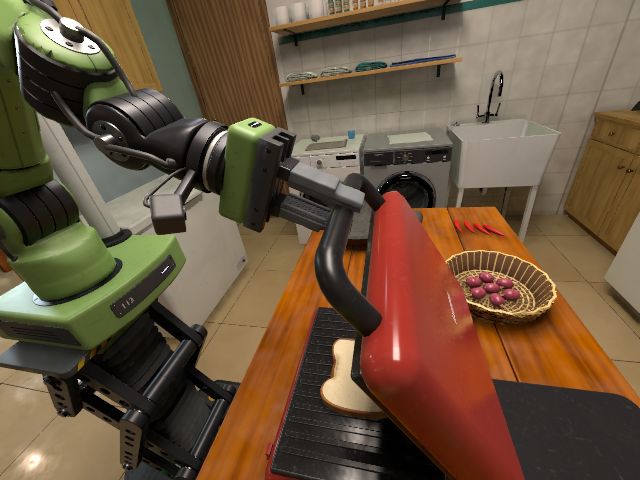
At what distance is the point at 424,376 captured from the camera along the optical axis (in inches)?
6.67

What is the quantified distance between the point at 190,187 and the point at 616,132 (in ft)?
9.036

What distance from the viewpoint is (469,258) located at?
65.9cm

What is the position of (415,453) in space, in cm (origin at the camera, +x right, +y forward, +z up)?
(11.5, 32.6, -25.8)

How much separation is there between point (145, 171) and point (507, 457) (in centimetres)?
245.3

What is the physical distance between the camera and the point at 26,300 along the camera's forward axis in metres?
0.511

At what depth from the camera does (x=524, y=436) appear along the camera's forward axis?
0.357 m

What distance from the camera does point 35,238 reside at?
455 millimetres

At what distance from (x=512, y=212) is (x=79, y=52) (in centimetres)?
306.0

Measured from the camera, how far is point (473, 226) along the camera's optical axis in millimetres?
841

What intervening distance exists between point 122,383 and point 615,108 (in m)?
3.216

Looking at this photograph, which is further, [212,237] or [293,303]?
[212,237]

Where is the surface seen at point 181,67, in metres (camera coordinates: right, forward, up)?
(-1.232, 2.398, 1.534)

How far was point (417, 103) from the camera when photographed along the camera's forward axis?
87.77 inches

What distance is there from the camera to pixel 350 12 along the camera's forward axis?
1.777m

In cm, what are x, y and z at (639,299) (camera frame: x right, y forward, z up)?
(163.2, 137.8, -30.4)

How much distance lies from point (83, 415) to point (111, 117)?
73.33 inches

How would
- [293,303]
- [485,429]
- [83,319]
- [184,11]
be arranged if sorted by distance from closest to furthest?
[485,429] → [83,319] → [293,303] → [184,11]

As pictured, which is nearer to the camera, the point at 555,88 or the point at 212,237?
the point at 212,237

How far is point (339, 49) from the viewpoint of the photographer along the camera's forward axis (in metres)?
2.147

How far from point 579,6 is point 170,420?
3082mm

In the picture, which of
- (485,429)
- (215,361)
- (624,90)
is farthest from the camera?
(624,90)

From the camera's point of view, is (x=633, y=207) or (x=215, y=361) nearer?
(x=215, y=361)
